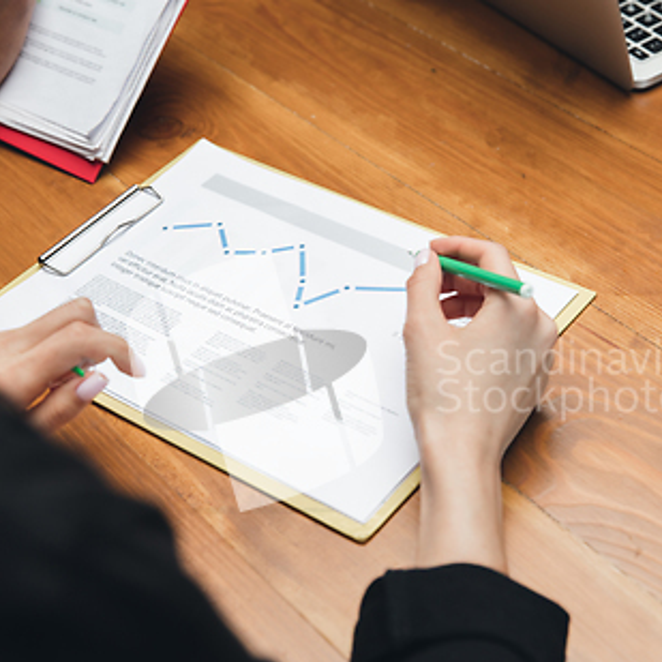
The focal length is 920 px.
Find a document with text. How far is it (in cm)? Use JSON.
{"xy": [258, 326], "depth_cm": 56.5}
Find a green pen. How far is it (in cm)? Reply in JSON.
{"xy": [483, 277], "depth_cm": 51.9}
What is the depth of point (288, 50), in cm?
76.9
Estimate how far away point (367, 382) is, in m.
0.54
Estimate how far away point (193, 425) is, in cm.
52.4
